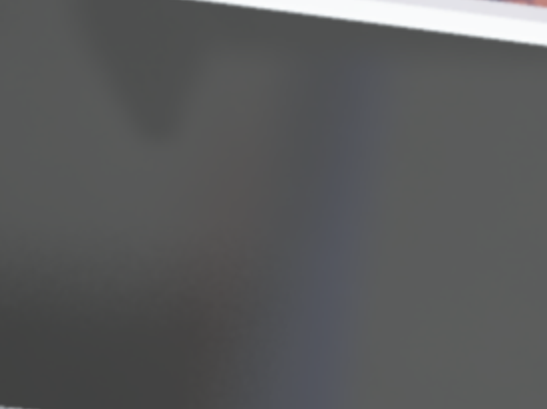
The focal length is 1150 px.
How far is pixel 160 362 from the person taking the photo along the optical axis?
0.558 ft

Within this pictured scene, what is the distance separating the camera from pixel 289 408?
173 mm

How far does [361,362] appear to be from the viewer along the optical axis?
16.6cm

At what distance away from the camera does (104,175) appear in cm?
15.3

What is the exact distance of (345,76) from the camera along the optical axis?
0.464 feet

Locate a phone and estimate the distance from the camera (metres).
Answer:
(436,219), 0.152 metres
